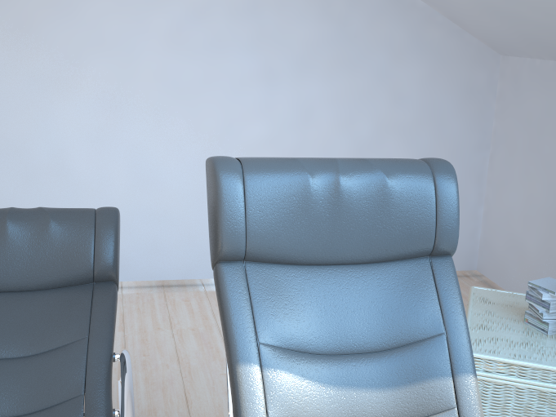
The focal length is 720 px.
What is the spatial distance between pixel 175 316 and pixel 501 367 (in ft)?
6.63

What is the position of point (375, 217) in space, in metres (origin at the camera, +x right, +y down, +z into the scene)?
(0.28, 0.03, 2.08)

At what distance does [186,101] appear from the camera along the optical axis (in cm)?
426

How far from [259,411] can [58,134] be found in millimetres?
2775

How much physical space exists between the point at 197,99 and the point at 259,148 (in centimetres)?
48

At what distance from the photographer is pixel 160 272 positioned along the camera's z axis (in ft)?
14.7

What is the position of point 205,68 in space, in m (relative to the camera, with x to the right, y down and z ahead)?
(-0.43, -0.82, 4.23)

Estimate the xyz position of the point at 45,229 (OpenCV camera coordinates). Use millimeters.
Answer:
(-798, 72, 2491)

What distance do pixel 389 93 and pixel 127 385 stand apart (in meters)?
3.05

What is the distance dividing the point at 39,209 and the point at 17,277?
254mm

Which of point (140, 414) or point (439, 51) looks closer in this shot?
point (140, 414)

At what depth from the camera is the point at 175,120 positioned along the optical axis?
4274 mm

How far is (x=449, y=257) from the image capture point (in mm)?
2157

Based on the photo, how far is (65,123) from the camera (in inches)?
163

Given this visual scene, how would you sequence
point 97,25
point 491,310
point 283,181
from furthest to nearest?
point 97,25 > point 491,310 > point 283,181

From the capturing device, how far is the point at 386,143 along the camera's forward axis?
4.61m

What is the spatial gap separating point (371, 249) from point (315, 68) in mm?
2483

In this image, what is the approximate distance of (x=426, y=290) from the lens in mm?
2089

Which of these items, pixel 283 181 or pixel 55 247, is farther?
pixel 55 247

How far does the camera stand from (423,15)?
4449mm

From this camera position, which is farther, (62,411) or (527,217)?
(527,217)

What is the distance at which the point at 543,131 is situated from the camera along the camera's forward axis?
4198mm

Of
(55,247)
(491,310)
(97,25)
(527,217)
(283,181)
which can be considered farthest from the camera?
(527,217)
